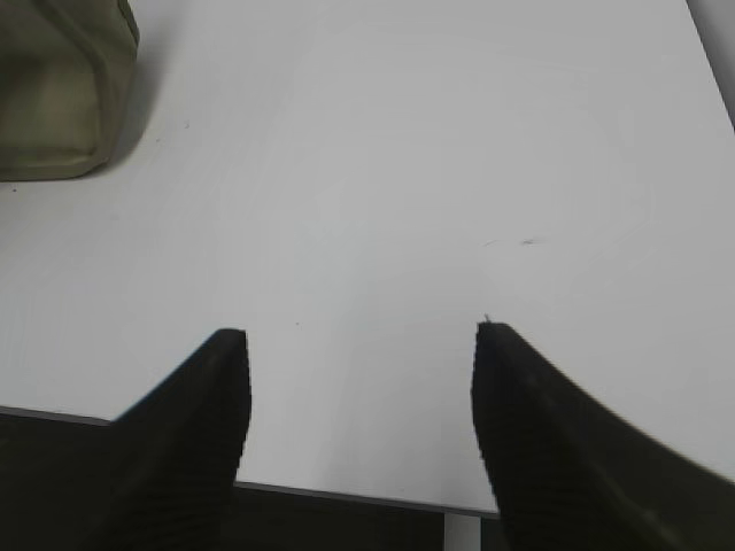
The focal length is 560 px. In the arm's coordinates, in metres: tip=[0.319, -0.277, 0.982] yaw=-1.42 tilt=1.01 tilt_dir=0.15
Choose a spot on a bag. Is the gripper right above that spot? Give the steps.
Bag: pixel (70, 51)
Where the gripper would land: (356, 519)
Gap right in the picture ≈ -0.180 m
Gap up in the picture ≈ 0.265 m
Picture right, in the arm's axes = (cos(yaw), sin(yaw)) = (cos(-1.42), sin(-1.42)) = (0.150, -0.989)
Picture up, in the arm's axes = (-sin(yaw), cos(yaw)) = (0.989, 0.150)
Move = gap right × picture right + gap up × picture up = -0.180 × (0.150, -0.989) + 0.265 × (0.989, 0.150) = (0.235, 0.218) m
Goal = tip + move = (0.319, -0.277) + (0.235, 0.218) = (0.554, -0.059) m
Distance to move = √(0.235² + 0.218²) = 0.321 m
Lined up (within 0.02 m)? 0.321 ≥ 0.02, so no
